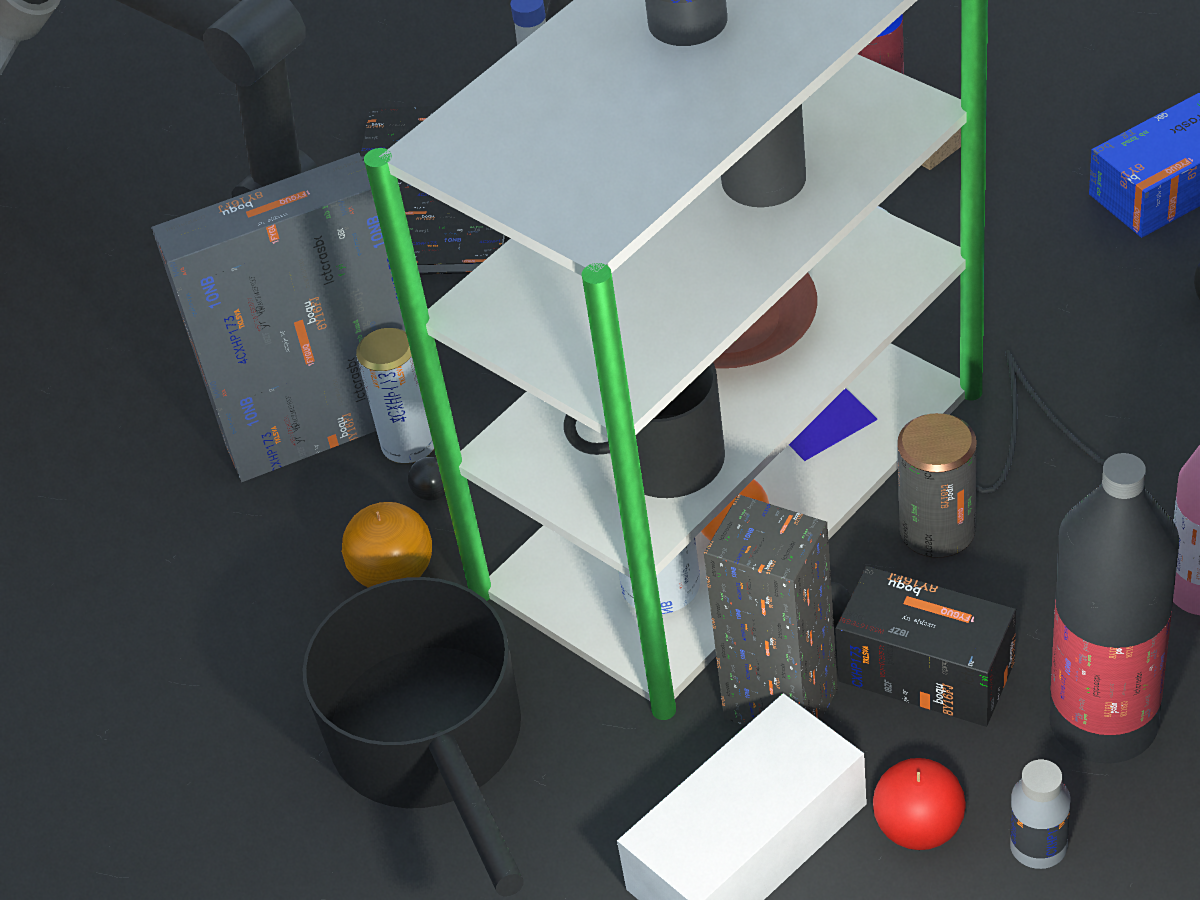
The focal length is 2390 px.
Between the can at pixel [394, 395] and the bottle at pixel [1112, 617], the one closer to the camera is the bottle.
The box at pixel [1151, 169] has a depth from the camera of 2.28 m.
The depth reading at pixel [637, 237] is 1.64 m.
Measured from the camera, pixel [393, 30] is 2.65 m away.
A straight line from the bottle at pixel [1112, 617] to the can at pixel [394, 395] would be 0.70 m long.
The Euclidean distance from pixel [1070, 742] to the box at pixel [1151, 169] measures 0.64 m.
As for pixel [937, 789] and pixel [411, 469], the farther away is pixel [411, 469].
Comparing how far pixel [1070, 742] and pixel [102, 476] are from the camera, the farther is pixel [102, 476].
